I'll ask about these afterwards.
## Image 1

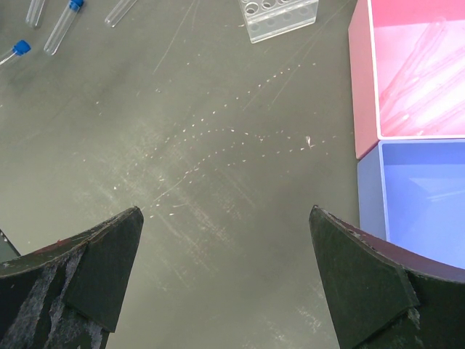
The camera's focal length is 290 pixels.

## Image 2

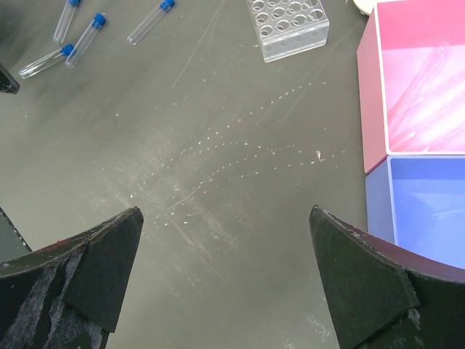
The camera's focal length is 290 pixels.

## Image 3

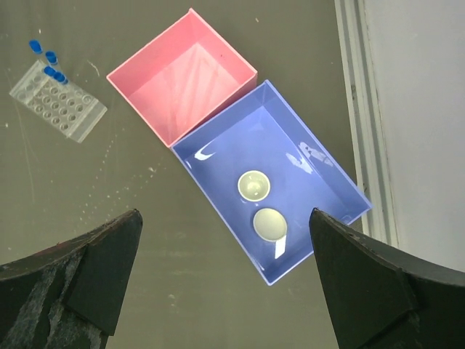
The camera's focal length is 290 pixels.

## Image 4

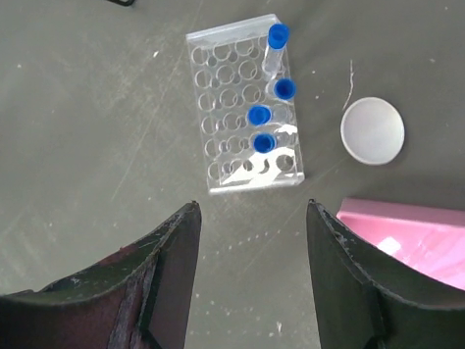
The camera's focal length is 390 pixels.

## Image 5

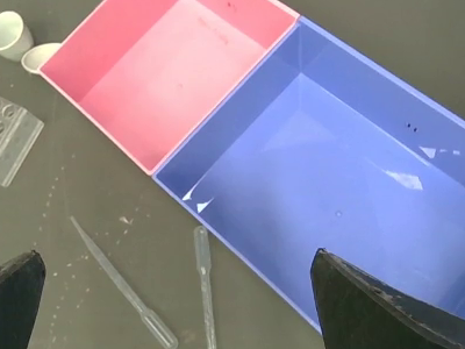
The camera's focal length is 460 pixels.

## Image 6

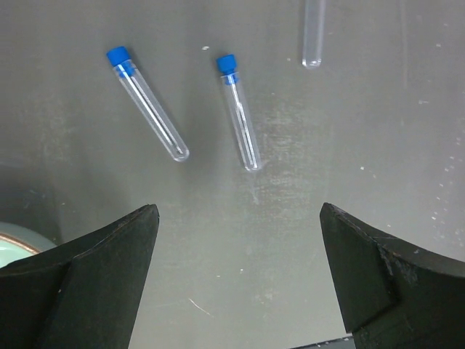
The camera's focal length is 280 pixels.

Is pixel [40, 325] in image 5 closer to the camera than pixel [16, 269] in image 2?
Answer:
No
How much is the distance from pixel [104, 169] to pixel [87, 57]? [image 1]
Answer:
6.0 inches
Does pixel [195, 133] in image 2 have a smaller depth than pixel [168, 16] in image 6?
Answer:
No
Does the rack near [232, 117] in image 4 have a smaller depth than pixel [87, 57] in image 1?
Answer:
Yes
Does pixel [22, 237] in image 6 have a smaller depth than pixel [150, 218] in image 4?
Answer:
Yes
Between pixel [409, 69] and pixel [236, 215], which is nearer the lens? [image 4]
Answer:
Pixel [409, 69]
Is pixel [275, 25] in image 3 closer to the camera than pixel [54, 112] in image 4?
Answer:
No
